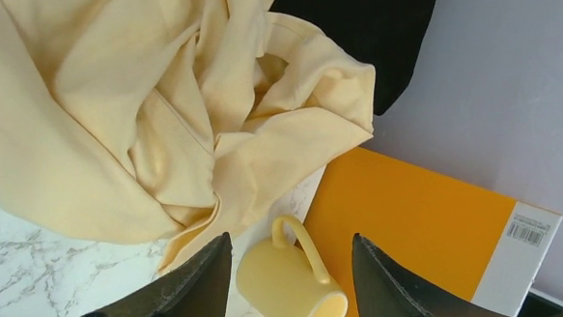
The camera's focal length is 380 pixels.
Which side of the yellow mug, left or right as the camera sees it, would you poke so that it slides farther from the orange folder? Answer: Right
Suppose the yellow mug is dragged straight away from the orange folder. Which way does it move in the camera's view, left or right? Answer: Left
